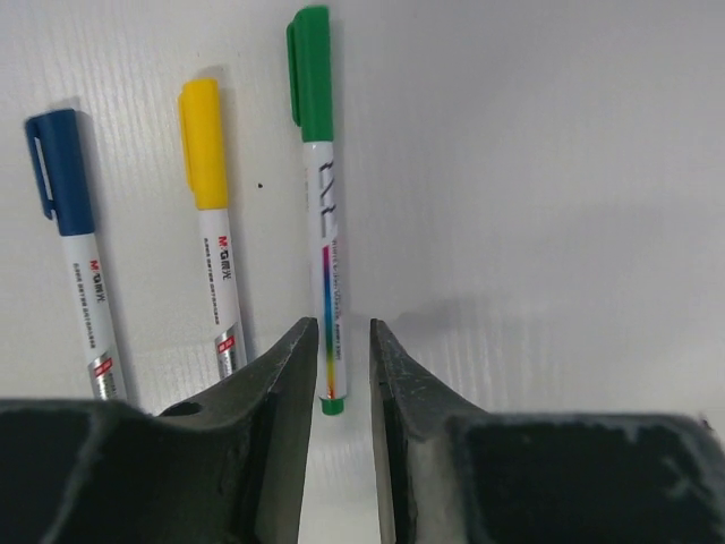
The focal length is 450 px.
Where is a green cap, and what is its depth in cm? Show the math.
Position in the image: (308, 33)
Edge pixels: (289, 74), (329, 73)
Apparent size = √((329 − 289)² + (74 − 73)²) = 40 px
Actual size ≈ 1.3 cm
Depth = focal length × actual size ÷ apparent size = 450 × 1.3 ÷ 40 = 14.6 cm
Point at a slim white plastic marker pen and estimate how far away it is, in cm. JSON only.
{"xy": [53, 142], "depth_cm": 14.3}
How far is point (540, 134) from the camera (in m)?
0.158
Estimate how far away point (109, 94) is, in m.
0.149
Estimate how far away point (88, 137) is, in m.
0.152
